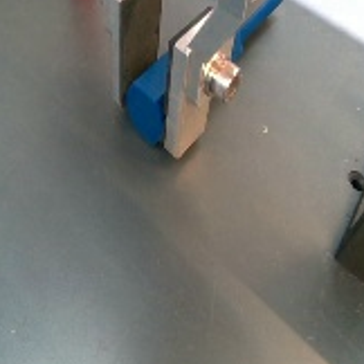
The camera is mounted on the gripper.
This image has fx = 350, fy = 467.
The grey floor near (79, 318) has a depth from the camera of 4.5 inches.
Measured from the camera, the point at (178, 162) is 5.8 inches away.
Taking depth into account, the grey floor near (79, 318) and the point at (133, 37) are 3.5 inches apart.
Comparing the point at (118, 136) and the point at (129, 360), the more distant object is the point at (118, 136).
